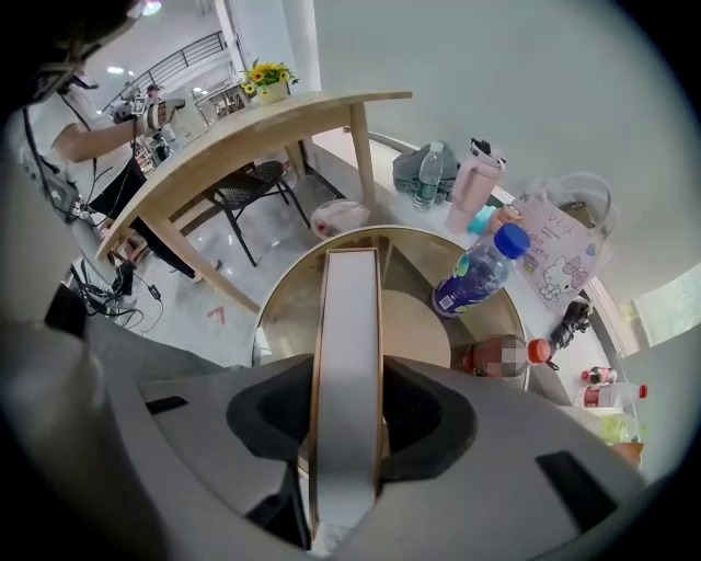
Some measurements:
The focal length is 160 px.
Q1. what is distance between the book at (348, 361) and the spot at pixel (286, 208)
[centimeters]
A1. Around 137.3 centimeters.

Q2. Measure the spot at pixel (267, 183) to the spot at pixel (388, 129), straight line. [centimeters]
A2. My estimate is 63.7 centimeters.

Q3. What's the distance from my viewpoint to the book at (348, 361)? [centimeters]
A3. The depth is 8.8 centimeters.

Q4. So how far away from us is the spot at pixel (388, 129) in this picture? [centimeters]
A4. 63.8 centimeters from the camera.

